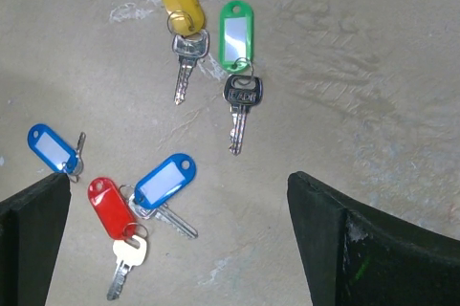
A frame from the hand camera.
To crop this photo so the blue key tag seen at (175, 173) is cut out but the blue-tagged key seen at (55, 153) stays in, which side should be trimmed: right or left? Answer: right
Which direction, as seen by the camera, would carry the blue-tagged key seen at (55, 153) toward the blue key tag seen at (175, 173) rather than away from it: left or right? Answer: right
